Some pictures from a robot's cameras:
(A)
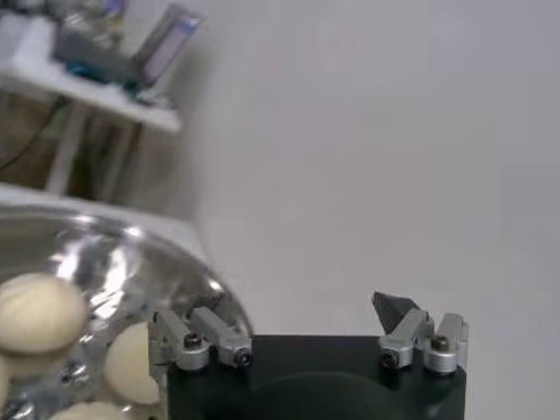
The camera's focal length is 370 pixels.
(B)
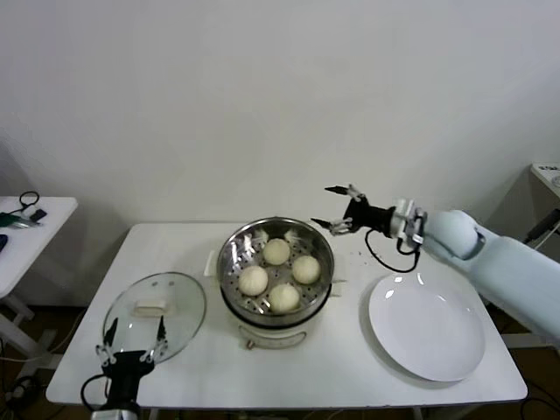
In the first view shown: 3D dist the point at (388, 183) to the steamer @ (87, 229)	38.9 cm
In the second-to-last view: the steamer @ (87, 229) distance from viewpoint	40.9 cm
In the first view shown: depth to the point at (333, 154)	63.9 cm
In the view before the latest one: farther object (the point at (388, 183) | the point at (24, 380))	the point at (388, 183)
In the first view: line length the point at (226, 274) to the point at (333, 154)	35.9 cm
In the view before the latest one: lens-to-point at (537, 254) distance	35.2 cm
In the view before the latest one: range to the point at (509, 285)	36.9 cm
